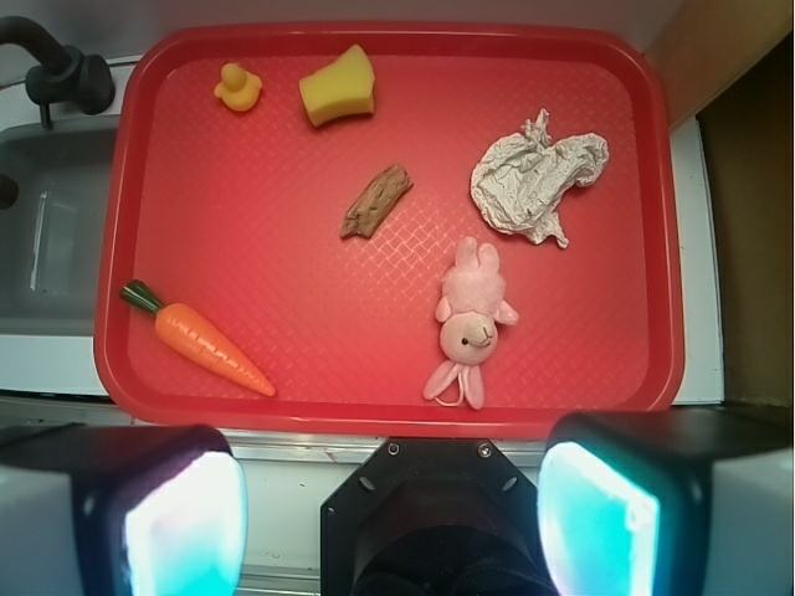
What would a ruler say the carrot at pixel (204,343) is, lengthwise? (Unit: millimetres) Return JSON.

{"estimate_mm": 123}

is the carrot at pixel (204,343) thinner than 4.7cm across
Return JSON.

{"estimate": true}

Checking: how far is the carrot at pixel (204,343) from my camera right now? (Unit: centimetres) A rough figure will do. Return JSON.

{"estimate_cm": 27}

